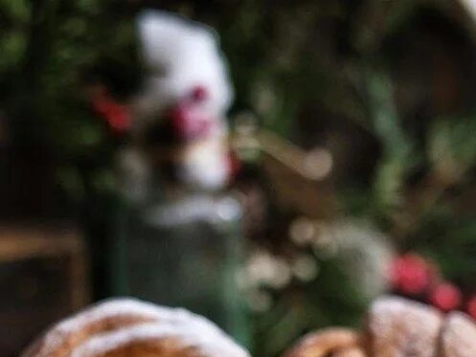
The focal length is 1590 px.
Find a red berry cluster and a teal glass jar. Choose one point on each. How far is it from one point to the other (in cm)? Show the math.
Red berry cluster: at (436, 287), depth ~ 72.4 cm
Teal glass jar: at (183, 257), depth ~ 73.0 cm
Offset in the image plane ~ 11.7 cm
Depth offset = 73.0 - 72.4 = 0.6 cm
Straight-line distance = sqrt(offset in the image plane**2 + depth offset**2) = sqrt(11.7**2 + 0.6**2) = 11.7 cm
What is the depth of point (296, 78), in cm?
85.4
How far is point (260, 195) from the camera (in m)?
0.824
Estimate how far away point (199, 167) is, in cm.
71.2
